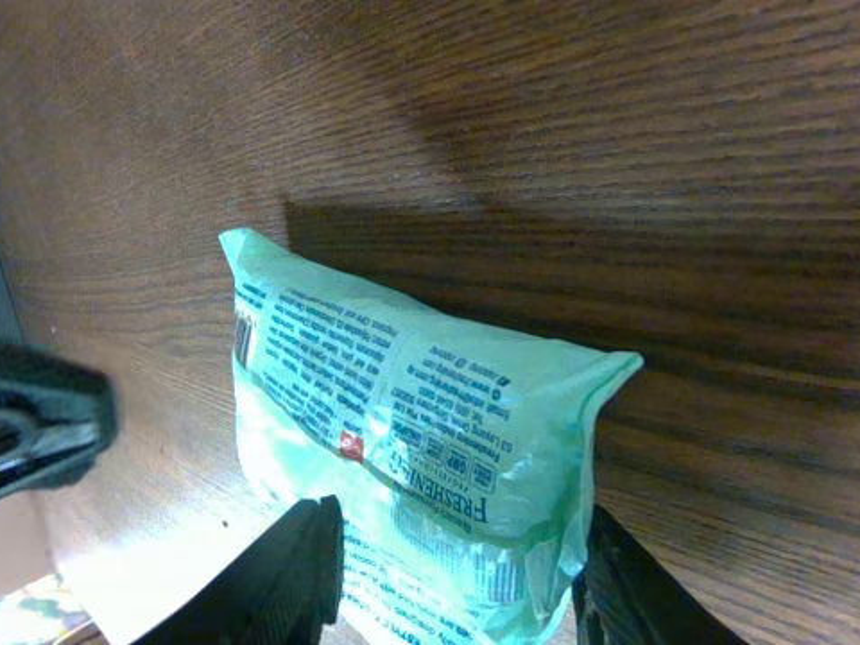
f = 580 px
<question>whats the distance gripper tips -> the pale blue-green packet
Use a full sentence.</question>
<answer>The straight-line distance between the gripper tips and the pale blue-green packet is 0.021 m.</answer>
